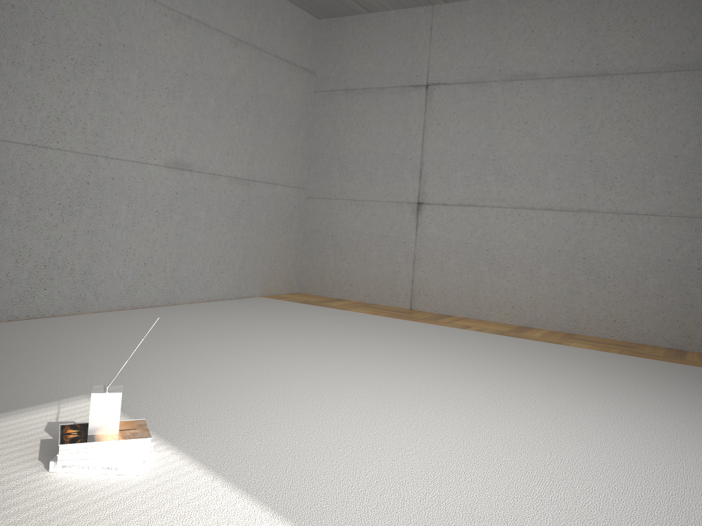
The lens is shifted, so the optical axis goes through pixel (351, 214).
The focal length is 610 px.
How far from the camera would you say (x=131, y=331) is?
13.1ft

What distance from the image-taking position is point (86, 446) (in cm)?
182

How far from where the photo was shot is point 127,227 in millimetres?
4823

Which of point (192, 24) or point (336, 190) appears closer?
point (192, 24)

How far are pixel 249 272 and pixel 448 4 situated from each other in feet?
11.1

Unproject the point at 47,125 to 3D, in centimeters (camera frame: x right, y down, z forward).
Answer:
(-210, -62, 419)

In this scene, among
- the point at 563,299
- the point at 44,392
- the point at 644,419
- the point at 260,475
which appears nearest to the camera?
the point at 260,475

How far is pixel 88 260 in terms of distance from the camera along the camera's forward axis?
178 inches

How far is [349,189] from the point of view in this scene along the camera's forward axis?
664cm

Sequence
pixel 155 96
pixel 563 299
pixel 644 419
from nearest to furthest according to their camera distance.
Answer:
pixel 644 419
pixel 155 96
pixel 563 299

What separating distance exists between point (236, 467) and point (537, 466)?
1061mm

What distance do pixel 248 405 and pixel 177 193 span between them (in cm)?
301

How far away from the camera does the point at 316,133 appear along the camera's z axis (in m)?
6.90

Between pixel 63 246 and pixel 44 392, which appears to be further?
pixel 63 246

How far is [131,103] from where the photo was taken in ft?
15.7

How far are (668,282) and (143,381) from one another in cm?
422

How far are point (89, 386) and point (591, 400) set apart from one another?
2458 millimetres

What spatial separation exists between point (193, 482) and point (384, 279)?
4617 mm

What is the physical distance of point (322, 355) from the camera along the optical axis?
370cm

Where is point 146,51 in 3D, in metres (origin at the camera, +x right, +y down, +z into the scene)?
(-1.65, -1.32, 4.88)

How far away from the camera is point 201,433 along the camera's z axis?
7.31ft

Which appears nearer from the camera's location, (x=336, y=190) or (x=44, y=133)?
(x=44, y=133)

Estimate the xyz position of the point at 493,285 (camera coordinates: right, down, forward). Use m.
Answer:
(1.36, 0.68, 5.77)
